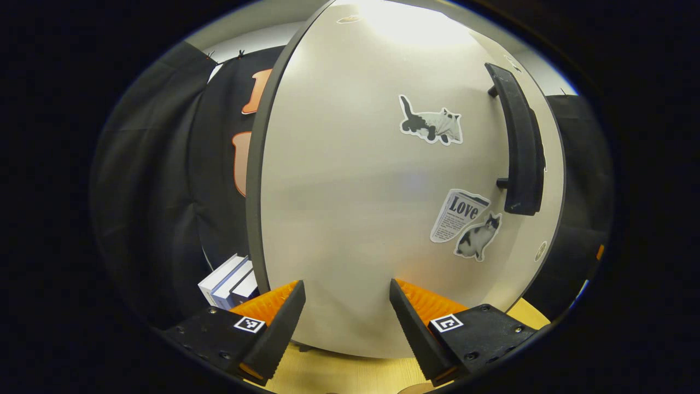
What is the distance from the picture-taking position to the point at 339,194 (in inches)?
5.92

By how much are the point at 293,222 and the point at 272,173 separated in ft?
0.185

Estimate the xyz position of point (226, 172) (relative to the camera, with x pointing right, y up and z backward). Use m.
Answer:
(-0.517, 0.129, -0.601)

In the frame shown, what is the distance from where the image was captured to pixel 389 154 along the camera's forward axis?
0.469 feet

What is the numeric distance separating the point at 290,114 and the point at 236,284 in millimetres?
308

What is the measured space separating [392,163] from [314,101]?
0.101 metres

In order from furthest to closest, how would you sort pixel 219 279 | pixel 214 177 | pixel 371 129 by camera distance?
pixel 214 177 → pixel 219 279 → pixel 371 129

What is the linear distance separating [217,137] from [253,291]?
29.12 inches

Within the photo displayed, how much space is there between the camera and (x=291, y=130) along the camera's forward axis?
0.479ft

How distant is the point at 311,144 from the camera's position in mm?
147

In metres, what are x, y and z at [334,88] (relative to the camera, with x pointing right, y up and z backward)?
(-0.014, 0.124, -0.139)

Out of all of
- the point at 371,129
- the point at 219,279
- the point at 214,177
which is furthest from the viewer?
the point at 214,177

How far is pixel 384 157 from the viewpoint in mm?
144

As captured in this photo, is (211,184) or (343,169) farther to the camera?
(211,184)

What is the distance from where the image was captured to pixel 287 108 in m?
0.144

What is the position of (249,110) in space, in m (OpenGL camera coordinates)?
(-0.412, 0.419, -0.552)

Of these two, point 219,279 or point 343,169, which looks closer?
point 343,169

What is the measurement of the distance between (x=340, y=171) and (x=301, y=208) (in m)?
0.051

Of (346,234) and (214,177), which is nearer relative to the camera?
(346,234)

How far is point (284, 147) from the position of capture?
149 mm

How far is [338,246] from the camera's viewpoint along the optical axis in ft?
0.512

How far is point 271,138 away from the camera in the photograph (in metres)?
0.148

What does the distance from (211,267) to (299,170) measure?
0.927m
